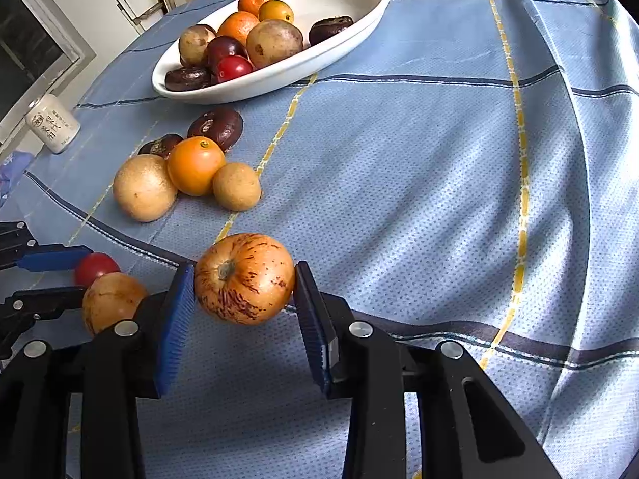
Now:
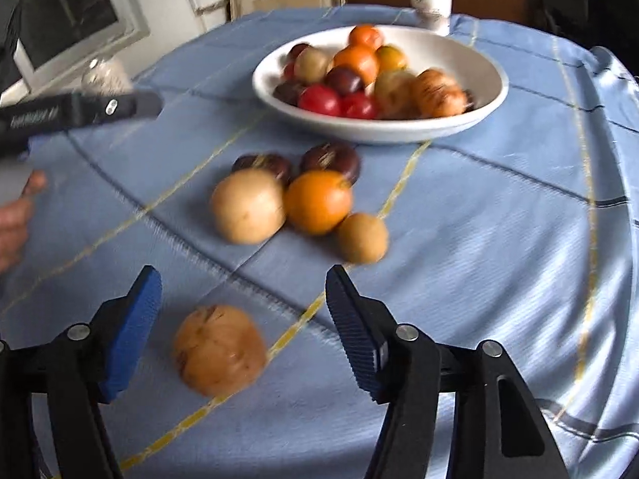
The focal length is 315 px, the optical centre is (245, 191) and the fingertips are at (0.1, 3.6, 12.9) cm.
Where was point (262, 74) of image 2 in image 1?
[158, 67]
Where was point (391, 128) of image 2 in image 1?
[257, 76]
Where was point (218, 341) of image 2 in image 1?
[102, 294]
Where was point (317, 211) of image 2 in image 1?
[188, 173]
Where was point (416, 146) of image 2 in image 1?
[302, 85]
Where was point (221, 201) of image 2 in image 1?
[116, 190]
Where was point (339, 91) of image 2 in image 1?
[220, 59]
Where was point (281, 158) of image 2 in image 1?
[174, 137]
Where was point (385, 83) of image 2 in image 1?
[253, 36]
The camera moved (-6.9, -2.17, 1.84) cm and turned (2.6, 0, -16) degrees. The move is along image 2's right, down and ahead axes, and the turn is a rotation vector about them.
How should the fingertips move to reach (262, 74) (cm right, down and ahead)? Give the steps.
In image 1: (158, 67)
Lens distortion: large, but it has little effect on this depth
With the camera's turn undone = (158, 67) rotated by (-2.6, 0, 16) degrees = (194, 64)
Disparity in x = 194 − 262 = -68 px
Pixels from centre = 194 − 245 = -51 px
Depth = (focal length × move right − pixels from centre × move ahead) / disparity = (315 × (-6.9) − (-51) × 1.84) / (-68) = (-2173.5 − (-93.84)) / (-68) = -2079.66 / (-68) = 30.6 cm
Right of the camera ≈ 1.8 cm
Down from the camera ≈ -12.0 cm
Offset = (right, down, depth) − fingertips = (1.8, -12.0, 30.6) − (0.1, 3.6, 12.9) = (1.7, -15.6, 17.7) cm
Between the fingers? no
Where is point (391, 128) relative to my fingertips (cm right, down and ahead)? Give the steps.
In image 1: (257, 76)
Lens distortion: too large to triangulate
Depth ≈ 18.4 cm
Right of the camera ≈ 9.4 cm
Down from the camera ≈ -4.1 cm
Offset = (right, down, depth) − fingertips = (9.4, -4.1, 18.4) − (0.1, 3.6, 12.9) = (9.3, -7.7, 5.5) cm
Between the fingers? no
